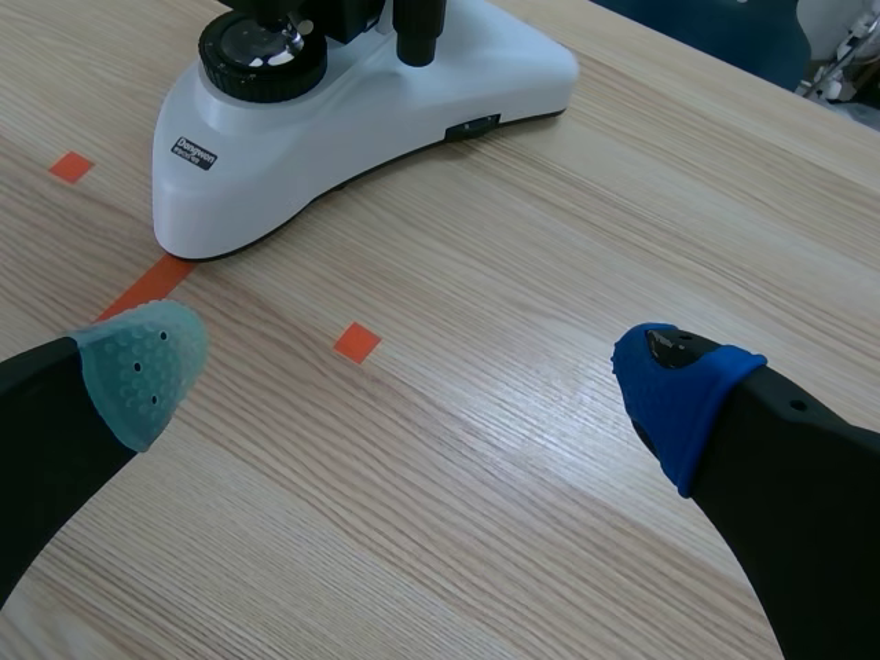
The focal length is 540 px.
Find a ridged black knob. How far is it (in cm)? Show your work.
Location: (249, 62)
Opposite edges: (199, 46), (322, 75)
Size in pixels = sqrt((322 - 199)^2 + (75 - 46)^2) = 126 px
Physical size: about 6.2 cm
Distance from the camera = focal length * physical size / size in pixels = 540 * 6.2 / 126 = 26.6 cm
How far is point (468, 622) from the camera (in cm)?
24.5
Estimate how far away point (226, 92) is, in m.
0.271
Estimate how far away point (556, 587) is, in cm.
25.5
